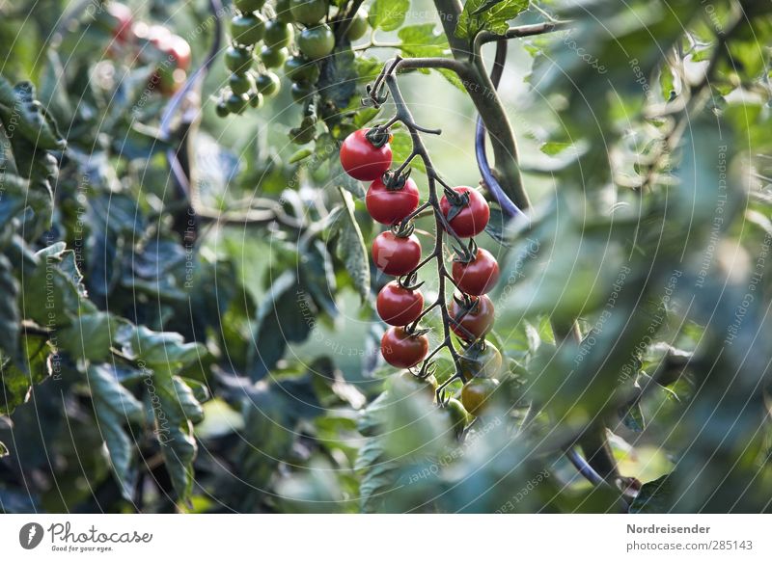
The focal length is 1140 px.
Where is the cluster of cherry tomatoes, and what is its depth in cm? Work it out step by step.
Pixel: (406, 262)
Opposite edges: (370, 129), (482, 409)
Size in pixels = √((482 - 370)² + (409 - 129)²) = 302 px
Real size ≈ 16.9 cm
Depth = focal length × real size / size in pixels = 1140 × 16.9 / 302 = 63.8 cm
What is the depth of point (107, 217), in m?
0.924
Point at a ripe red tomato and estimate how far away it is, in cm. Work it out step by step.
Pixel: (391, 201)
Opposite edges: (367, 205), (418, 197)
Size in pixels = √((418 - 367)² + (205 - 197)²) = 52 px
Real size ≈ 2.9 cm
Depth = focal length × real size / size in pixels = 1140 × 2.9 / 52 = 63.6 cm
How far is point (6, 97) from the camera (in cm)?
70.5
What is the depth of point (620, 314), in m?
0.418
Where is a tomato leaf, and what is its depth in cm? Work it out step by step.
Pixel: (113, 422)
Opposite edges: (102, 364), (131, 499)
Size in pixels = √((131 - 102)² + (499 - 364)²) = 138 px
Real size ≈ 9.0 cm
Depth = focal length × real size / size in pixels = 1140 × 9.0 / 138 = 74.3 cm
